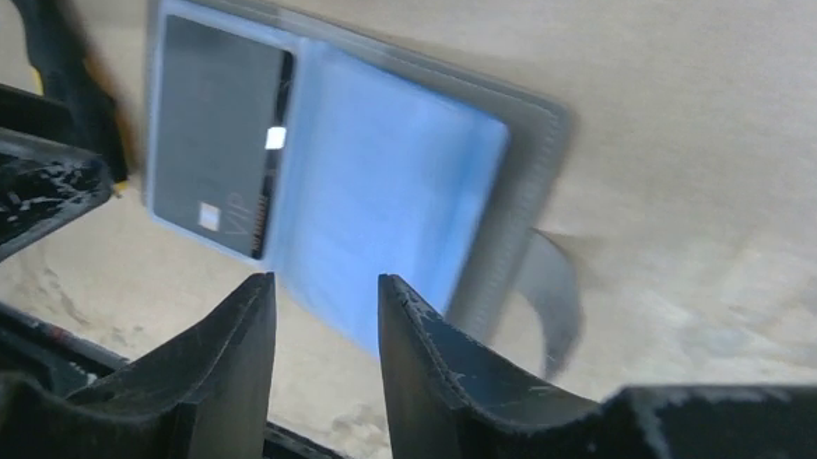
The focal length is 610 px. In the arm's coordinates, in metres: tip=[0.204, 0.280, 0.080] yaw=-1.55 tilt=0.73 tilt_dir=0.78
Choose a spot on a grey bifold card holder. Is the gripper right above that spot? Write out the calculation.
Grey bifold card holder: at (356, 163)
Going straight down, the gripper lands at: (422, 220)
Error right in the picture: about -0.025 m
Error up in the picture: about 0.016 m
Picture right, in the arm's axes = (cos(yaw), sin(yaw)) = (cos(-1.55), sin(-1.55)) = (0.021, -1.000)
Picture up, in the arm's axes = (-sin(yaw), cos(yaw)) = (1.000, 0.021)
Move = error right * picture right + error up * picture up = -0.025 * (0.021, -1.000) + 0.016 * (1.000, 0.021) = (0.015, 0.025) m
Target = tip + move = (0.204, 0.280) + (0.015, 0.025) = (0.219, 0.305) m
Length of the move = sqrt(0.015^2 + 0.025^2) = 0.029 m
Lined up (within 0.02 m)? 0.029 >= 0.02, so no
